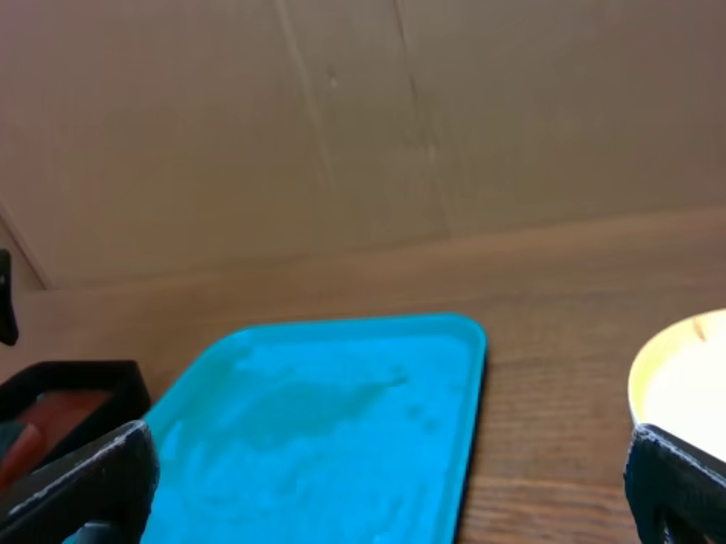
1. Between the surface at (86, 233) and the surface at (362, 345), which is further from where the shot was taken? Tell me briefly.
The surface at (86, 233).
2. What's the range from the camera to the surface at (353, 349) (millimeters)? A rough figure will do. Tell me briefly.
The camera is 472 millimetres from the surface at (353, 349).
3. Could you check if the surface at (634, 192) is closer to the camera than 820 millimetres? (Y/N)
Y
